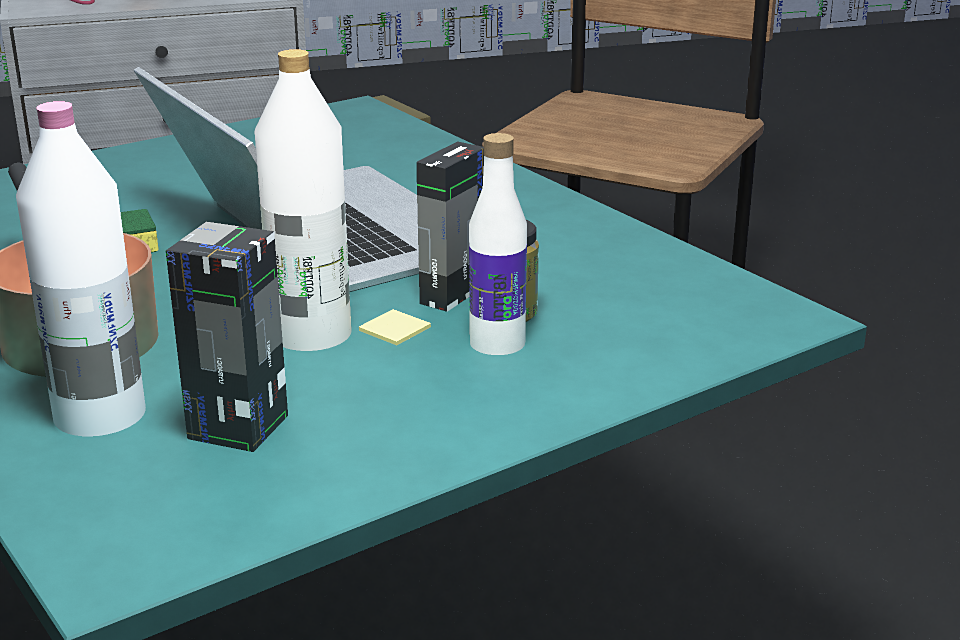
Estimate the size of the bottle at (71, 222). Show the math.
True span: about 31.7 cm
Endpoints: (51, 102), (106, 434)
Apparent span = sqrt((106 - 51)^2 + (434 - 102)^2) = 337 px
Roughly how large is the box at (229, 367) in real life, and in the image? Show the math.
True span: about 21.0 cm
Endpoints: (218, 223), (236, 448)
Apparent span = sqrt((236 - 218)^2 + (448 - 223)^2) = 226 px
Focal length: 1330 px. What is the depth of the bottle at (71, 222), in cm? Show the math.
Distance = focal length * true span / apparent span = 1330 * 31.7 / 337 = 125.1 cm
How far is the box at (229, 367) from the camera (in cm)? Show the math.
Distance = focal length * true span / apparent span = 1330 * 21.0 / 226 = 123.6 cm
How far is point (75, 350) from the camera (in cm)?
122.8
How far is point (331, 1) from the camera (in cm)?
451.7
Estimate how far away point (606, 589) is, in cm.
204.3
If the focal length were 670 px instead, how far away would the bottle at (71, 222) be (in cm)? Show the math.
Distance = focal length * true span / apparent span = 670 * 31.7 / 337 = 63.0 cm
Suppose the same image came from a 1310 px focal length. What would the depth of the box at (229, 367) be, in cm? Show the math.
Distance = focal length * true span / apparent span = 1310 * 21.0 / 226 = 121.7 cm
